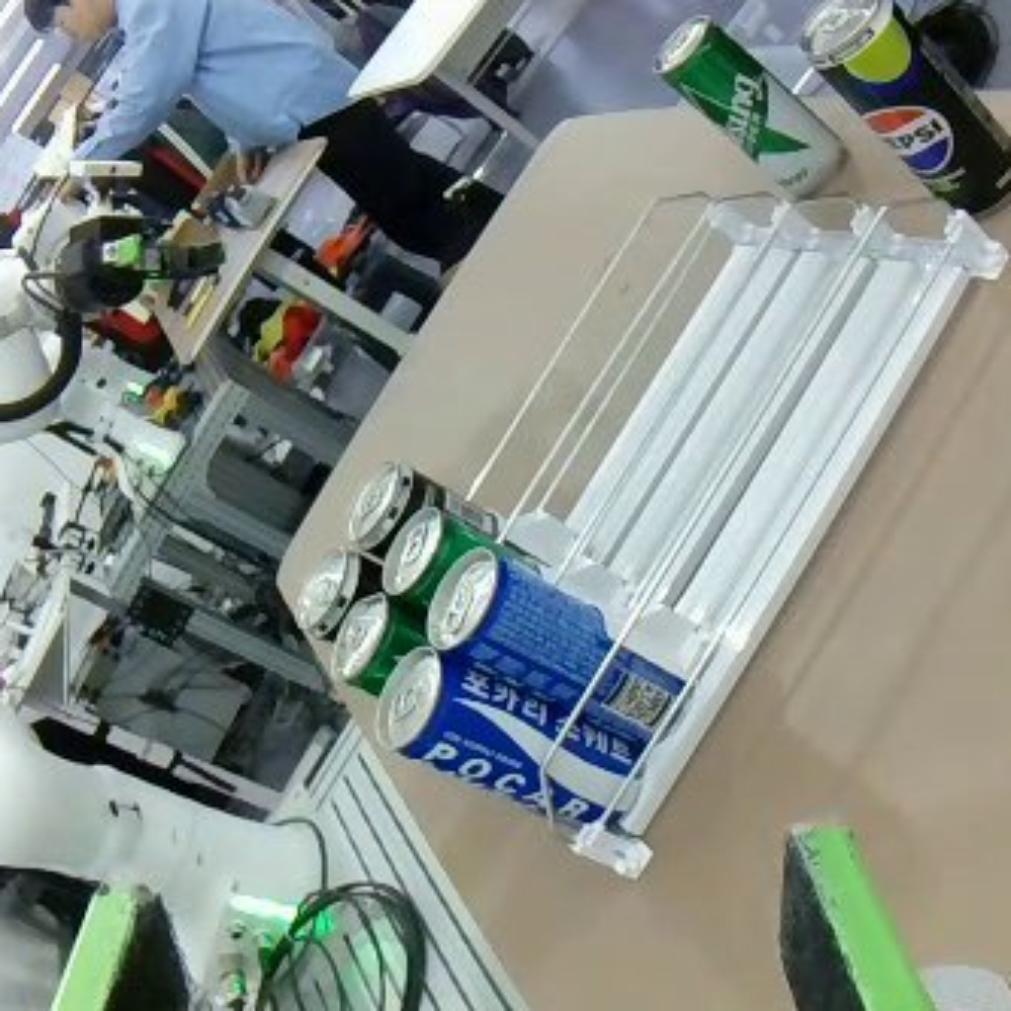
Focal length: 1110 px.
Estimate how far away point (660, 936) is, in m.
0.519
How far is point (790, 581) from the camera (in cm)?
55.6
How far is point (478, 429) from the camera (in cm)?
93.4
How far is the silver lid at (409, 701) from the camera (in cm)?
52.2
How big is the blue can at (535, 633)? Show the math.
True size ≈ 13.0 cm
Edges: (439, 586), (670, 701)
Apparent size = √((670 - 439)² + (701 - 586)²) = 258 px
